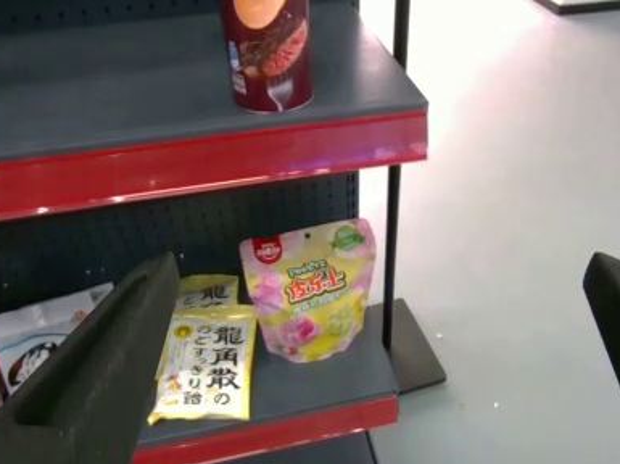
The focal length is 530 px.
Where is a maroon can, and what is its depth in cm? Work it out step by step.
Position in the image: (266, 23)
Edge pixels: (230, 57), (309, 53)
Apparent size = sqrt((309 - 230)**2 + (57 - 53)**2) = 79 px
Physical size ~ 6.0 cm
Distance = focal length * physical size / apparent size = 530 * 6.0 / 79 = 40.3 cm
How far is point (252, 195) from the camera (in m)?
0.834
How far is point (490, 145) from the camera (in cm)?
231.2
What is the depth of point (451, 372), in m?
1.485
